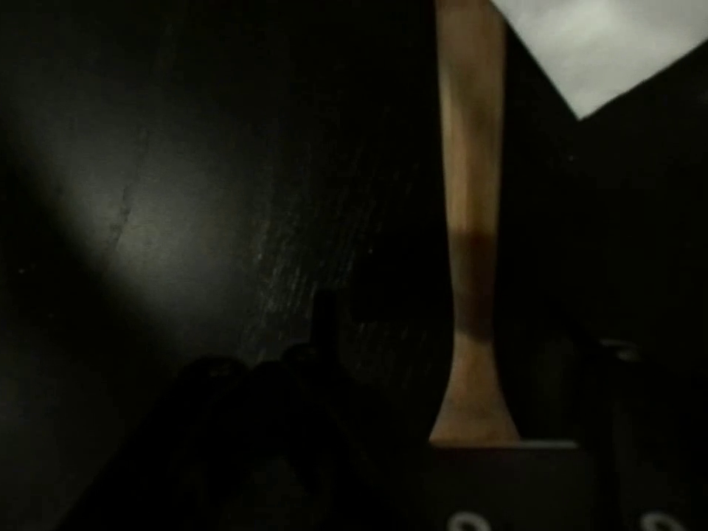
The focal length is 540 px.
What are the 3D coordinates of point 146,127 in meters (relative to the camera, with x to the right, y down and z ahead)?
(-0.067, -0.044, 0.171)

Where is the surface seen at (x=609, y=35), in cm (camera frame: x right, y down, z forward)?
(7.2, -6.5, 15.7)

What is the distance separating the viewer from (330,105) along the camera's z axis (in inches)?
6.71

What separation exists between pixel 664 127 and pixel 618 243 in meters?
0.038

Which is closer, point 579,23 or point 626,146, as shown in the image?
point 579,23

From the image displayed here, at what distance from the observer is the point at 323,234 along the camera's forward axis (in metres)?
0.181

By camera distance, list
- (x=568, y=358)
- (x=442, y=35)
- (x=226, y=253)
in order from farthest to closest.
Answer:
1. (x=226, y=253)
2. (x=442, y=35)
3. (x=568, y=358)

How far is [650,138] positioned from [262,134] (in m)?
0.122

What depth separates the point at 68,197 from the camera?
0.579ft

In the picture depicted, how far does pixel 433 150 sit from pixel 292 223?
0.168 feet

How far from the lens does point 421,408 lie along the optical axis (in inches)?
7.76

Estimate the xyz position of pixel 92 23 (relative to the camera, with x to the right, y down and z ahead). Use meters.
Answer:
(-0.081, -0.075, 0.163)

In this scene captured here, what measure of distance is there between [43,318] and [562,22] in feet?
0.629

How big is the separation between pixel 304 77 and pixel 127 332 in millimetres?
107

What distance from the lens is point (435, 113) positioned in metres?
0.172

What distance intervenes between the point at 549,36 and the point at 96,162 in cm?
14.4

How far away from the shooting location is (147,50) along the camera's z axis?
16.6cm

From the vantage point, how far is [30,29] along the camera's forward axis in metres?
0.164

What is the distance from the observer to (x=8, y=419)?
0.197 m

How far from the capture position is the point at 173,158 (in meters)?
0.174

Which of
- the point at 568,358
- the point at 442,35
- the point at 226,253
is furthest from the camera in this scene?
the point at 226,253

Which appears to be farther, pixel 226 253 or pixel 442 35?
pixel 226 253
